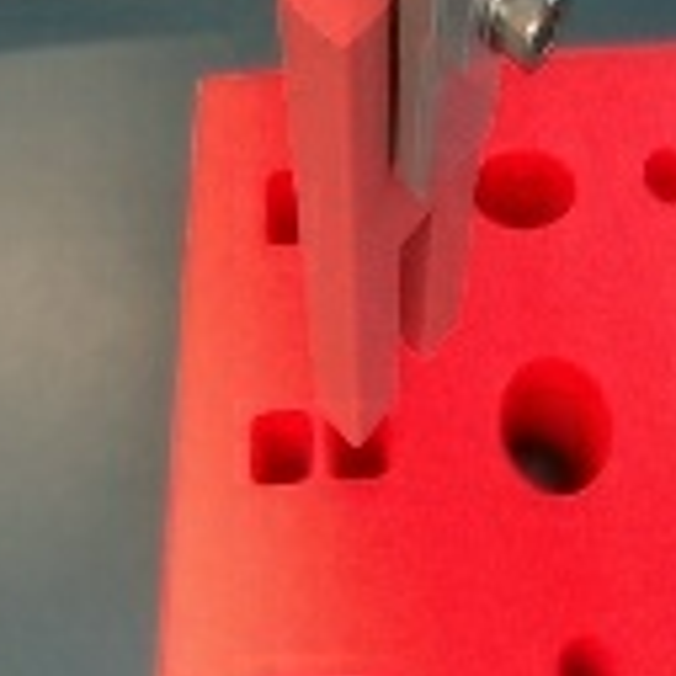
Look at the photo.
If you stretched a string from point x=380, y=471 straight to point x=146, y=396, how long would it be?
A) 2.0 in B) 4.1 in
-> B) 4.1 in
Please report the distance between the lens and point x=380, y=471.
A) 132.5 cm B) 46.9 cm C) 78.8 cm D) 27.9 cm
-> D) 27.9 cm
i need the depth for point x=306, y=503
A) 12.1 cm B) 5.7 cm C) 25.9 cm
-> C) 25.9 cm
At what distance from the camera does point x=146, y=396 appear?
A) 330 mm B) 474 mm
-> A) 330 mm
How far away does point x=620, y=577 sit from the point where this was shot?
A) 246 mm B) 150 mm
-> A) 246 mm
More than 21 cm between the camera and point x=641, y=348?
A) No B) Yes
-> B) Yes
